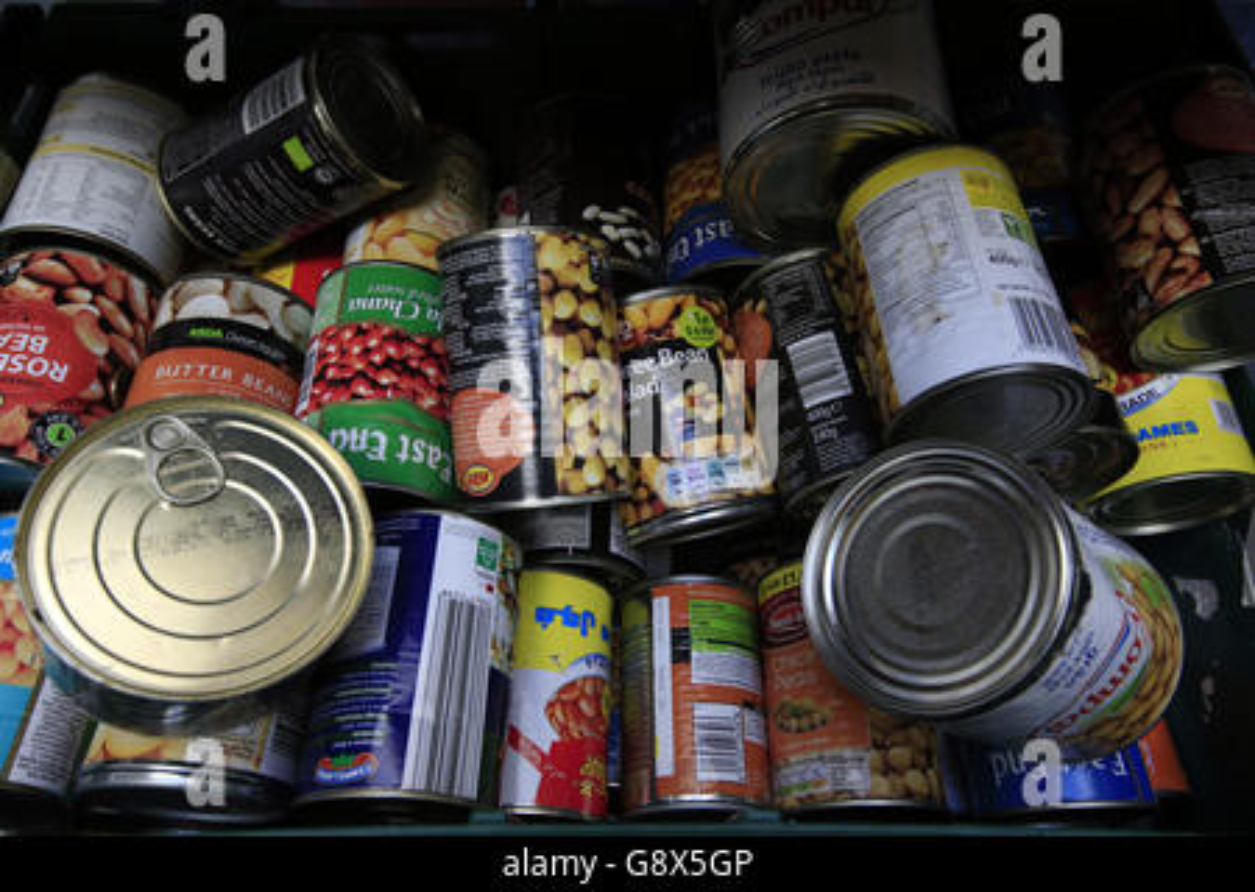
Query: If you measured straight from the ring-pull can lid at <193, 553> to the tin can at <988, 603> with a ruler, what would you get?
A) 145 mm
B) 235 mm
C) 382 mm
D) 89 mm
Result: B) 235 mm
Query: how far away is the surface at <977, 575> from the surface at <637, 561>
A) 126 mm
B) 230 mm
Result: A) 126 mm
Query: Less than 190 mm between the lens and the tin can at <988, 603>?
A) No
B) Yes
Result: A) No
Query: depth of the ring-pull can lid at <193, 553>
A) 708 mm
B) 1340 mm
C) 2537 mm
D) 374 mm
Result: D) 374 mm
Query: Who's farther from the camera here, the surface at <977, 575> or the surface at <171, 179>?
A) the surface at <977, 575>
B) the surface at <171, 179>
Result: B) the surface at <171, 179>
